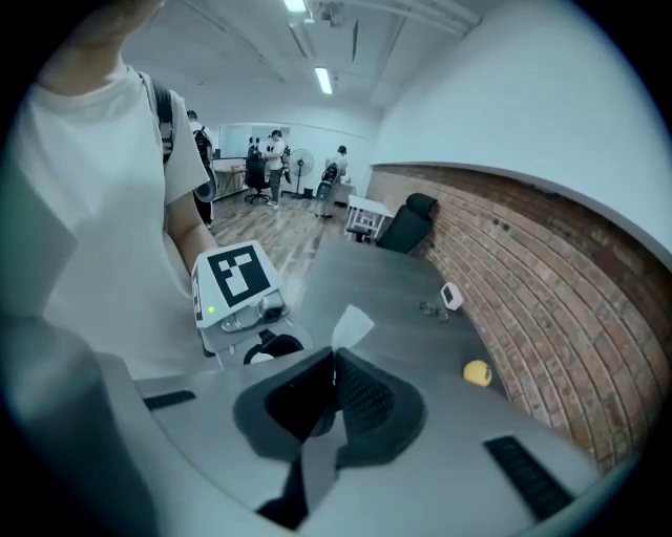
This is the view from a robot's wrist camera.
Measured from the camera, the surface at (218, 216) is 2609 mm away.
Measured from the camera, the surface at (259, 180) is 3434 mm away.
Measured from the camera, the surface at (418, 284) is 765 mm away.
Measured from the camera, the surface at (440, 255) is 974 mm away.
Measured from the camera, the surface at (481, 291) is 612 mm away.
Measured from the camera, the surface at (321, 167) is 4090 mm away.
